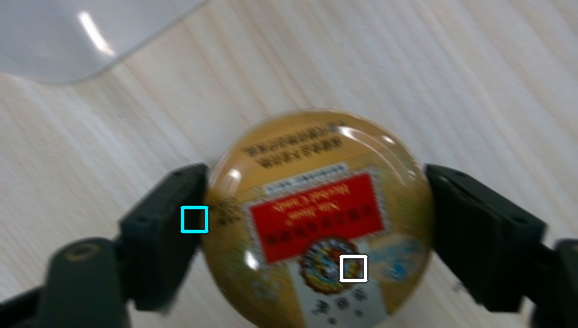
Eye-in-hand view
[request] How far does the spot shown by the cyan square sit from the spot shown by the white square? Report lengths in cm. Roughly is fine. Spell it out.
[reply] Four centimetres.
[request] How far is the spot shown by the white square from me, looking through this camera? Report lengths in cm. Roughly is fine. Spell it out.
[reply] Eight centimetres.
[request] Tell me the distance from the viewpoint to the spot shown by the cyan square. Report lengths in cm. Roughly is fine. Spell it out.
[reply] Eight centimetres.
